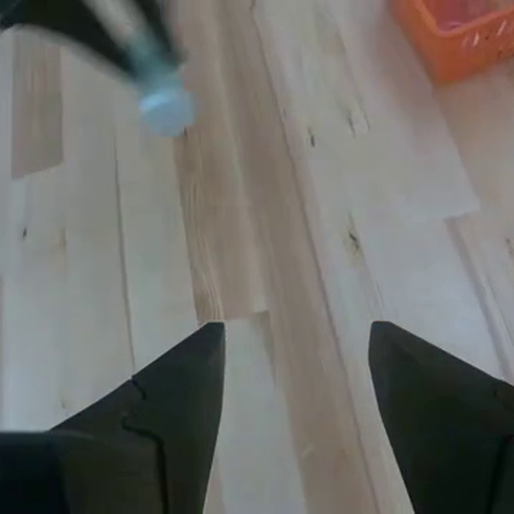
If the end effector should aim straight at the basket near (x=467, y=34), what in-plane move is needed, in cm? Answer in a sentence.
The planar move that aligns the end effector with the basket near (x=467, y=34) is 10.3 cm to the right and 8.1 cm up.
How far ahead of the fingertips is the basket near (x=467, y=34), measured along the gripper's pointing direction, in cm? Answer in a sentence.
The gripper's remaining advance to be level with the basket near (x=467, y=34) is 17.7 cm.
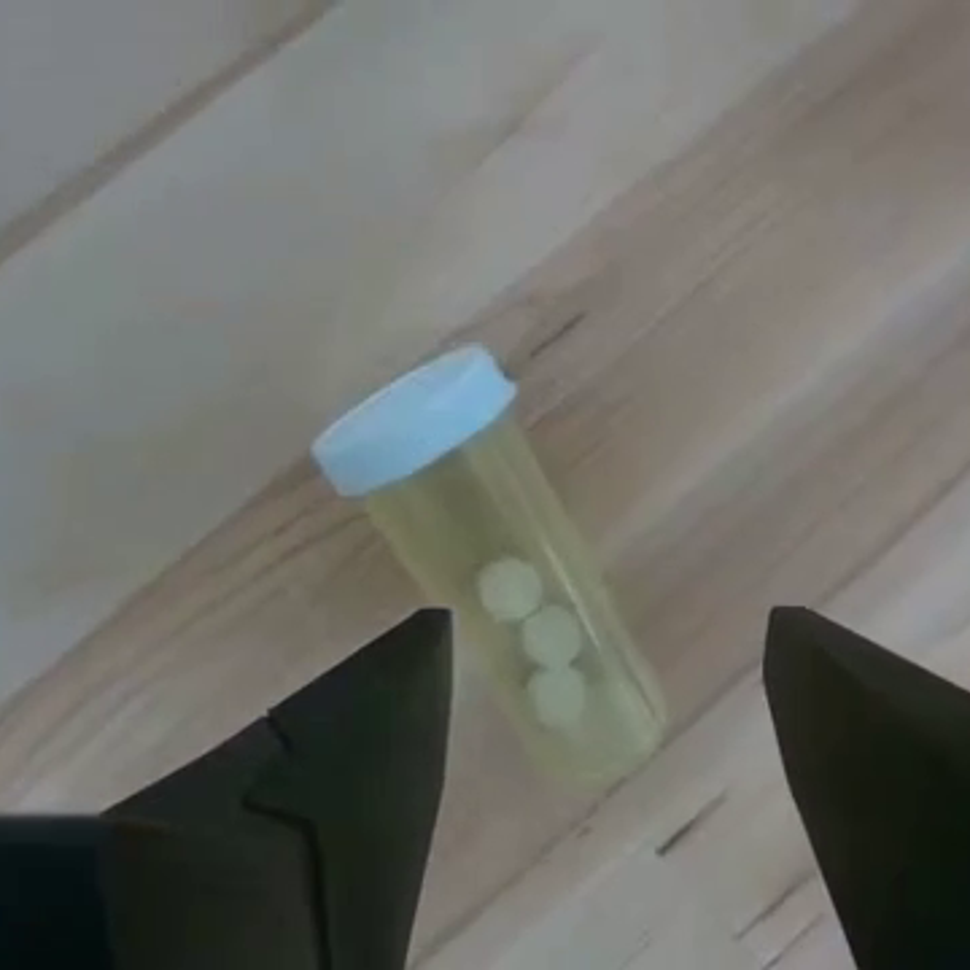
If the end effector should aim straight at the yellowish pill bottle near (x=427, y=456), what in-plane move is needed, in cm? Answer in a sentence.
The planar move that aligns the end effector with the yellowish pill bottle near (x=427, y=456) is 2.3 cm to the left and 2.2 cm up.
